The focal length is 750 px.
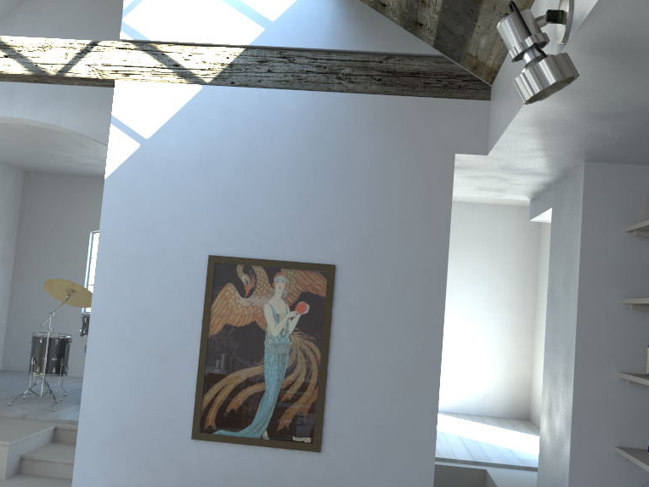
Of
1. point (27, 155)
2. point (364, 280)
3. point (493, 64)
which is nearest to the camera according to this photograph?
point (493, 64)

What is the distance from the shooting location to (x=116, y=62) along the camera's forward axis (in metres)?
4.50

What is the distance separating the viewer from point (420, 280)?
4254 mm

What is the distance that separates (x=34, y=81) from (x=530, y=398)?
796 centimetres

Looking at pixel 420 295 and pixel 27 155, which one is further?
pixel 27 155

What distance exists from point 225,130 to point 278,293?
101cm

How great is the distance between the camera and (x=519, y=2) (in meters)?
3.22

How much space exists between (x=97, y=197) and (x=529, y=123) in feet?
28.6

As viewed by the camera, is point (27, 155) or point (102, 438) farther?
point (27, 155)

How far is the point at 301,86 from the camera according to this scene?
4411mm

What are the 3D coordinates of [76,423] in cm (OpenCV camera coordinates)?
(-245, 178, 741)

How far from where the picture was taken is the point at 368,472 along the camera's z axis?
4.18 meters

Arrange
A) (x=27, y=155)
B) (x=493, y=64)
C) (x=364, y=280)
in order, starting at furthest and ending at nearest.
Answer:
(x=27, y=155) > (x=364, y=280) > (x=493, y=64)

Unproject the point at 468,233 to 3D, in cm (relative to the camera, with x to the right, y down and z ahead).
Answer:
(202, -14, 1064)

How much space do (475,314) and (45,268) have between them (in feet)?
20.6

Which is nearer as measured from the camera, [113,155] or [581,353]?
[581,353]

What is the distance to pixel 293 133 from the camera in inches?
172

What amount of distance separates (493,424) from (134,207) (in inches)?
262

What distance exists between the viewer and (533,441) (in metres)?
8.56

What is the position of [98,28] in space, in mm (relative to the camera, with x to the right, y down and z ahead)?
(-1778, -1687, 5860)

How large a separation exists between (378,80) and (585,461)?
2406mm

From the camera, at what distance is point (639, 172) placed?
422 cm

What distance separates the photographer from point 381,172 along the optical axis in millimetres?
4321
